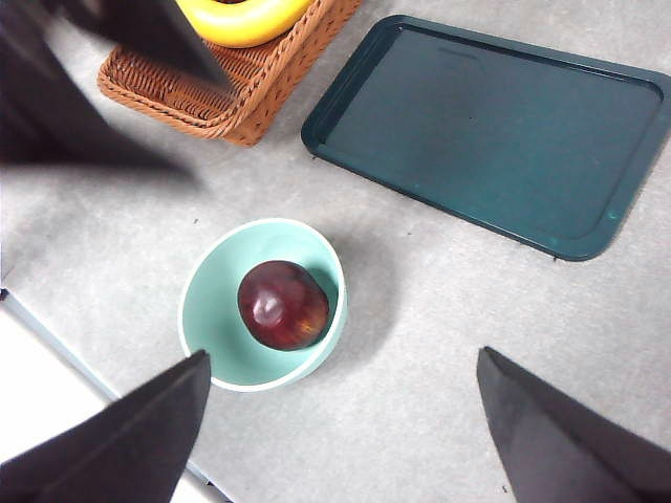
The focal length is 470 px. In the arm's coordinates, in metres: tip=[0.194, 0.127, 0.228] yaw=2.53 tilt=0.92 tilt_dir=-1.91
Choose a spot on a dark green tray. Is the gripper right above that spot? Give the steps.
Dark green tray: pixel (493, 131)
Going straight down, the gripper lands at: (451, 450)
Error right in the picture ≈ 0.057 m
Error up in the picture ≈ 0.229 m
Picture right, in the arm's axes = (cos(yaw), sin(yaw)) = (cos(2.53), sin(2.53)) = (-0.819, 0.574)
Picture up, in the arm's axes = (-sin(yaw), cos(yaw)) = (-0.574, -0.819)
Move = error right × picture right + error up × picture up = 0.057 × (-0.819, 0.574) + 0.229 × (-0.574, -0.819) = (-0.178, -0.155) m
New position = tip + move = (0.194, 0.127) + (-0.178, -0.155) = (0.016, -0.028) m
Distance to move = √((-0.178)² + (-0.155)²) = 0.236 m
Lined up (within 0.02 m)? 0.236 ≥ 0.02, so no
